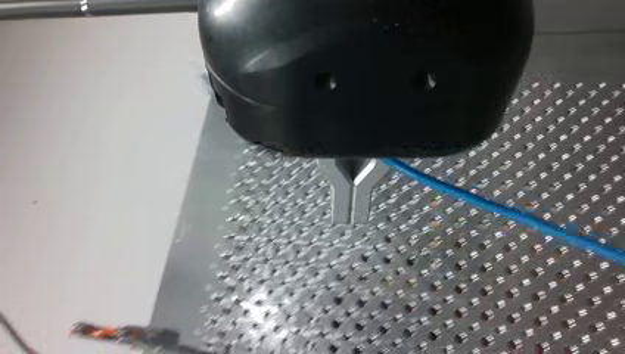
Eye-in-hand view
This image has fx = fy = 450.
1. Point (544, 164) — depth? Roughly is fine. Tell me briefly.
Along the camera's viewing axis, point (544, 164) is 16 inches out.
2. Point (56, 108) — depth? Roughly is fine. Tell me briefly.
Along the camera's viewing axis, point (56, 108) is 23 inches out.
3. Point (498, 167) — depth? Roughly is fine. Tell me briefly.
Along the camera's viewing axis, point (498, 167) is 16 inches out.
4. Point (109, 294) — depth? Roughly is fine. Tell me briefly.
Along the camera's viewing axis, point (109, 294) is 17 inches out.
5. Point (192, 250) — depth? Roughly is fine. Tell me briefly.
Along the camera's viewing axis, point (192, 250) is 17 inches out.
